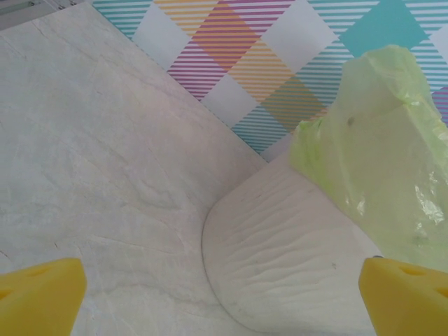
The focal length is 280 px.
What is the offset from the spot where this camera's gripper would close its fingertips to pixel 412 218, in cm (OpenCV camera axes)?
(13.2, -0.1, 9.4)

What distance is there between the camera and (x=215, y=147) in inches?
20.39

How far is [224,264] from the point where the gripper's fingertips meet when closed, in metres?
0.27

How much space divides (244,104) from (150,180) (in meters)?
0.26

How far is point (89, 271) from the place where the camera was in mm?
290

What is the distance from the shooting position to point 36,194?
292mm

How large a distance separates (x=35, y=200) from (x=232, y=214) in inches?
8.83

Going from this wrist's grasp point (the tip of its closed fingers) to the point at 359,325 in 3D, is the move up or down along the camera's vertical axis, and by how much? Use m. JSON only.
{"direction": "down", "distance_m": 0.114}

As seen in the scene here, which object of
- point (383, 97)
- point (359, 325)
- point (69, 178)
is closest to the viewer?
point (383, 97)

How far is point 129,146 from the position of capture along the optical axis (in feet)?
1.30

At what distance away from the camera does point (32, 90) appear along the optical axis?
34.2cm

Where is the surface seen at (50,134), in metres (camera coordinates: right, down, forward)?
(-0.206, -0.041, 0.331)

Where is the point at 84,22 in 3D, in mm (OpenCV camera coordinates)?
(-224, -242, 450)

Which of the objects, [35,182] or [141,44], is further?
[141,44]

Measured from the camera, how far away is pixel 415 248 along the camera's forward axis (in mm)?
190

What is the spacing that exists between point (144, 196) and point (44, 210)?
4.71 inches

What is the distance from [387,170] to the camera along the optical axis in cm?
19.9

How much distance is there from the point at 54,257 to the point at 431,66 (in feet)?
1.88

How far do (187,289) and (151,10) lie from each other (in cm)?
45.5

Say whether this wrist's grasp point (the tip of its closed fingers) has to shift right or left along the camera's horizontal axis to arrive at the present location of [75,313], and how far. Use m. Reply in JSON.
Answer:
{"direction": "left", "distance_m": 0.048}

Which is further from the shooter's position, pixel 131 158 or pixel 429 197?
pixel 131 158

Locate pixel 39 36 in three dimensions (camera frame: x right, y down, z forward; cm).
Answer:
(-25.4, -18.7, 38.4)

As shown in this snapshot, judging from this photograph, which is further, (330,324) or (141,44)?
(141,44)

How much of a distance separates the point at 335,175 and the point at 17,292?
0.23m

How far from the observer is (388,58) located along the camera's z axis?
0.759ft

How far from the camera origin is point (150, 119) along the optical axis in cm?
44.6

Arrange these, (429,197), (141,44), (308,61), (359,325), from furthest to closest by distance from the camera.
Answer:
(141,44)
(308,61)
(359,325)
(429,197)
